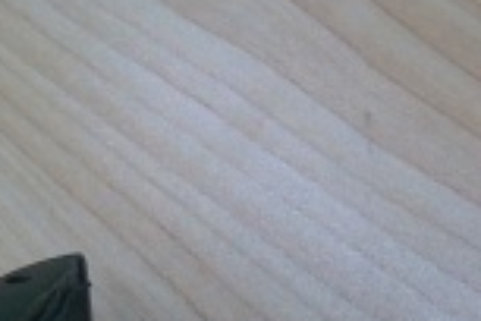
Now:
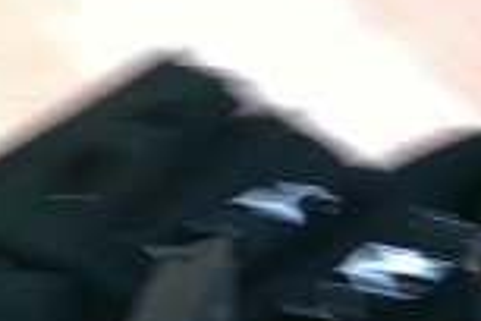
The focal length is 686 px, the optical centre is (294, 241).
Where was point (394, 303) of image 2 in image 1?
moved
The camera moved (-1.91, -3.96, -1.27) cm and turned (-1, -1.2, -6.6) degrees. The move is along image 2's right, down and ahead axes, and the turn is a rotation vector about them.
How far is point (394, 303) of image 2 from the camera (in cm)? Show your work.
In image 1: it moved, so can't triangulate
Depth by eye ~ 11.2 cm
